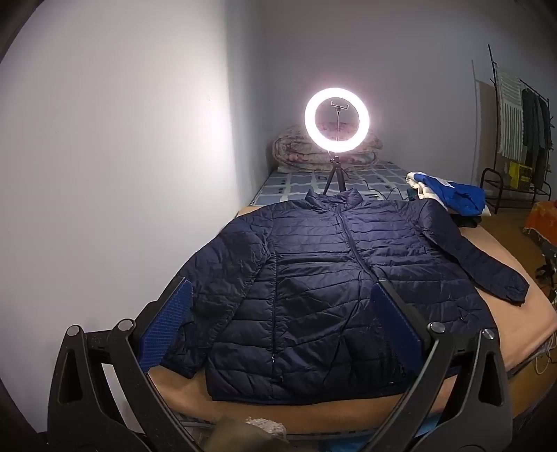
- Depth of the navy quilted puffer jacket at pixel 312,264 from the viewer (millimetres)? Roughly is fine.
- Roughly 480 mm from the viewpoint.
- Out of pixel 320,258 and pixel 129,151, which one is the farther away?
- Pixel 320,258 is deeper.
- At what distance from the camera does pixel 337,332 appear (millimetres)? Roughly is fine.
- It's about 290 mm away.
